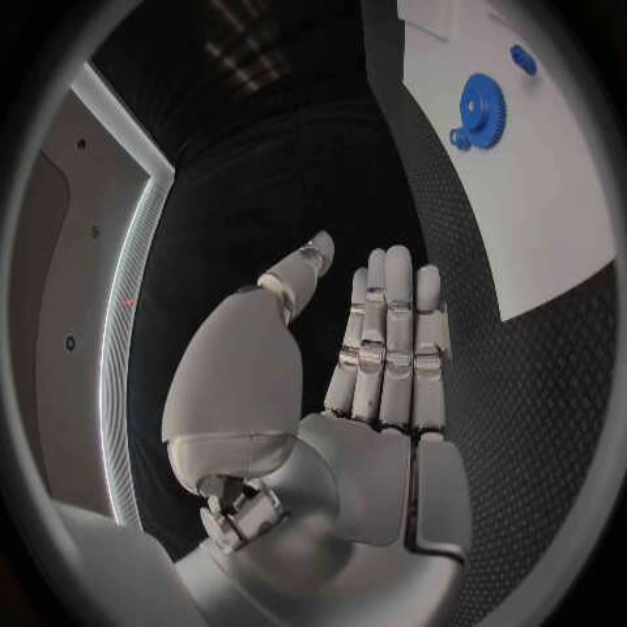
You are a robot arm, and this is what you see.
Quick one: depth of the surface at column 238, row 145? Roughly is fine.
88 cm.
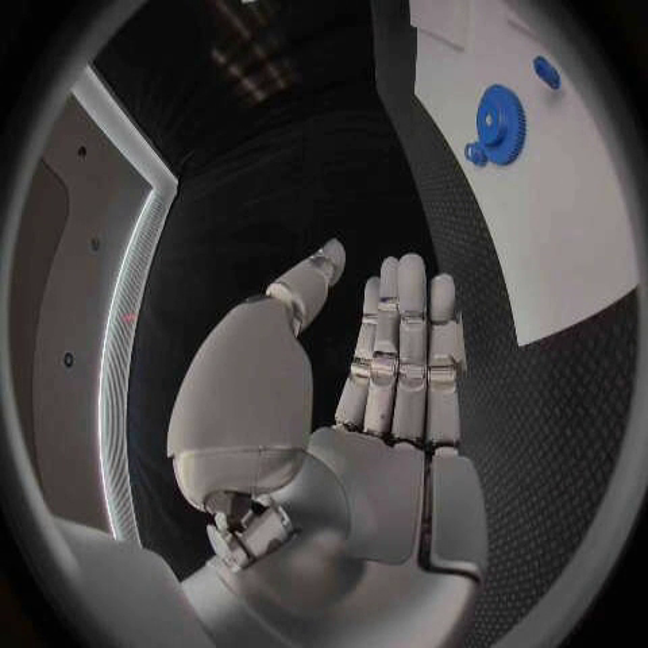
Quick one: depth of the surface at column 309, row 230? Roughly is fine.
68 cm.
